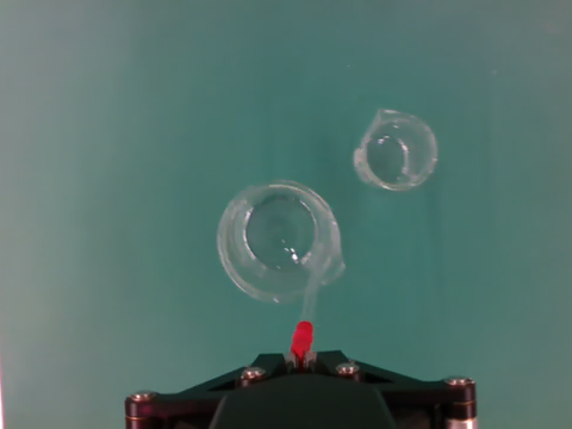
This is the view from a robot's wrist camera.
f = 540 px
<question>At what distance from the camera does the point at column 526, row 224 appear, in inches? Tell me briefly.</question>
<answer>19.1 inches.</answer>
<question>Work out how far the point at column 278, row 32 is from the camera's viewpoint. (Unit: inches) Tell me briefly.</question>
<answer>18.9 inches, roughly.</answer>
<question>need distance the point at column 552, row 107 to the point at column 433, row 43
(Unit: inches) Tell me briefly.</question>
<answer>approx 4.8 inches</answer>
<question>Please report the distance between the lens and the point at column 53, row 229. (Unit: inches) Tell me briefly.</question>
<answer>19.3 inches or so.</answer>
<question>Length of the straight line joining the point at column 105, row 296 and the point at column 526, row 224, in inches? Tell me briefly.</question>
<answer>15.2 inches</answer>
